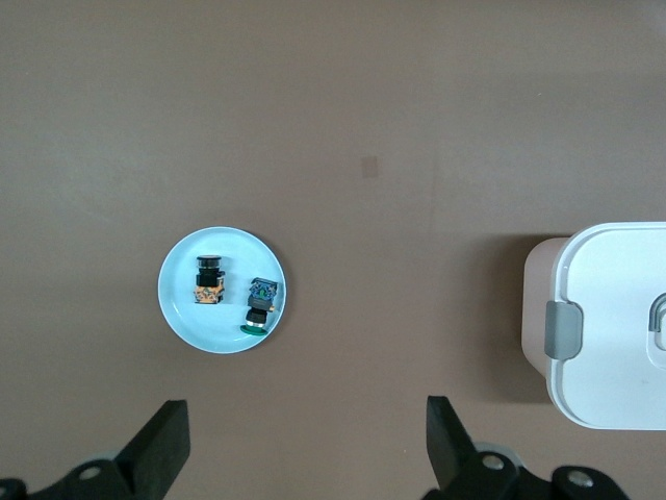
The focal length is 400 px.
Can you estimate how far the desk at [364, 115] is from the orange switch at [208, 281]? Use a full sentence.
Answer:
The orange switch at [208, 281] and the desk at [364, 115] sit about 323 millimeters from each other.
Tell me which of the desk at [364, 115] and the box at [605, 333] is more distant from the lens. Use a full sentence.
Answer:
Looking at the desk at [364, 115] and the box at [605, 333], the one further back is the desk.
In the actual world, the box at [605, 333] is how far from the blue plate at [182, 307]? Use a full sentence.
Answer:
A string stretched from the box at [605, 333] to the blue plate at [182, 307] would measure 548 millimeters.
